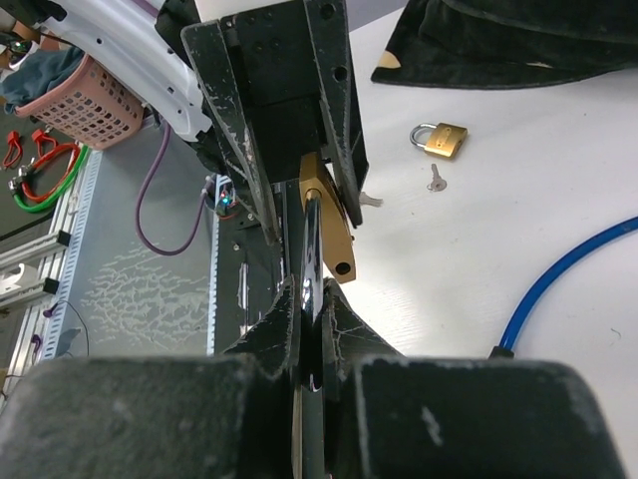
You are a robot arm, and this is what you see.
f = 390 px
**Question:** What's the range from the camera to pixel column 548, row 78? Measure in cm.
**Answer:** approx. 49.0 cm

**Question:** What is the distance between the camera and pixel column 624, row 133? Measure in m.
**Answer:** approx. 0.436 m

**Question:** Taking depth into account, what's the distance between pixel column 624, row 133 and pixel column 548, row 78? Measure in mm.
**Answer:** approx. 114 mm

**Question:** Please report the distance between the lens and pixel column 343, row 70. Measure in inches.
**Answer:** approx. 8.0 in

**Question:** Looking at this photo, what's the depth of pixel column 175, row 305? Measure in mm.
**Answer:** approx. 610 mm

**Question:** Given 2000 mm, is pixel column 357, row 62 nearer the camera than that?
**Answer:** yes

